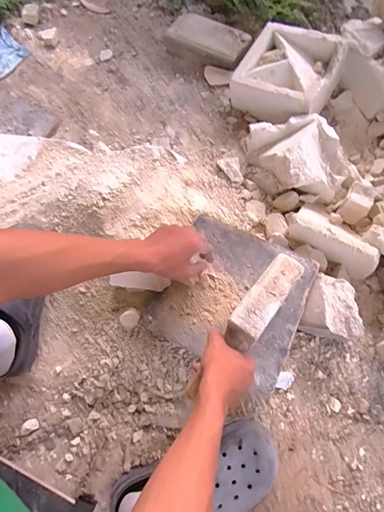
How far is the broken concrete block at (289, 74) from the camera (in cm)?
82.4
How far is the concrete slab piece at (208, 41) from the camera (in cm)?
92.0
